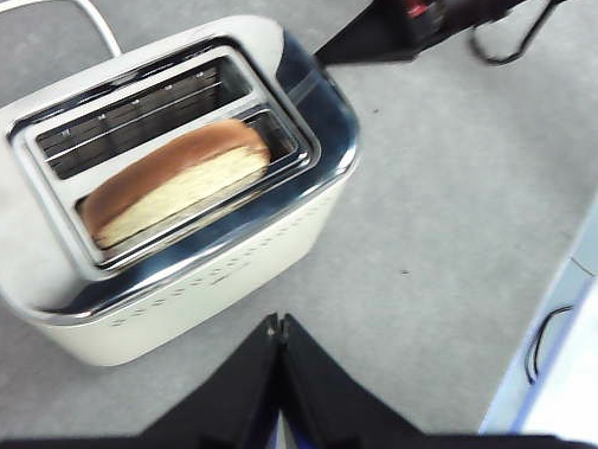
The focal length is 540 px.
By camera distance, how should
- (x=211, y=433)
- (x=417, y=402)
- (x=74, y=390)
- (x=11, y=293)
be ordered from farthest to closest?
1. (x=417, y=402)
2. (x=74, y=390)
3. (x=11, y=293)
4. (x=211, y=433)

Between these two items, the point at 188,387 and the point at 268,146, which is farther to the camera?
the point at 188,387

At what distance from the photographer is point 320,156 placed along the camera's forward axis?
1.166 feet

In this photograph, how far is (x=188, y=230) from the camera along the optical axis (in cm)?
31.8

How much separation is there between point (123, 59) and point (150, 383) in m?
0.262

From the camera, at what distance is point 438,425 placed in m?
0.478

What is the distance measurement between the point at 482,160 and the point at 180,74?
360mm

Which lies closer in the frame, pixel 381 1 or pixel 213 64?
pixel 213 64

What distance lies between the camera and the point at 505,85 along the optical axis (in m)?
0.639

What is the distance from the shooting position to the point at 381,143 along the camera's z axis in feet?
1.908

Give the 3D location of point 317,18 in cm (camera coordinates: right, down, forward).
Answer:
(2.2, -24.3, 63.7)

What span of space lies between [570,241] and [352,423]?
562 millimetres

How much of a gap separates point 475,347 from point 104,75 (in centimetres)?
39.6

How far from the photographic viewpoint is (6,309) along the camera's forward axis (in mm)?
454

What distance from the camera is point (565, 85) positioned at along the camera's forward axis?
65.4cm

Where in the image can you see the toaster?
[188, 282]

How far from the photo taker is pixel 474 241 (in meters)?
0.554

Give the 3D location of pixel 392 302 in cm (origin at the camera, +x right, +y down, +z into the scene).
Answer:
(8.9, 7.4, 51.5)
